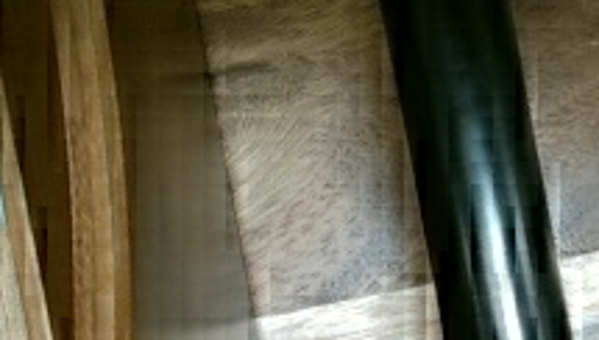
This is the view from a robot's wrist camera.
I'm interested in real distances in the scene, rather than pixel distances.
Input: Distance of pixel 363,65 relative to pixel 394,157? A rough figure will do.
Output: Pixel 363,65 lies at a distance from pixel 394,157 of about 2 centimeters.
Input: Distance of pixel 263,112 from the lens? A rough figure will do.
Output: Along the camera's viewing axis, pixel 263,112 is 21 centimeters out.
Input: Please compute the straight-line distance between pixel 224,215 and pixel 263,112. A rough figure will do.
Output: Pixel 224,215 and pixel 263,112 sit about 3 centimeters from each other.
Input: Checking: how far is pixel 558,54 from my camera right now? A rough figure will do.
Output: Measured from the camera, pixel 558,54 is 20 centimeters away.
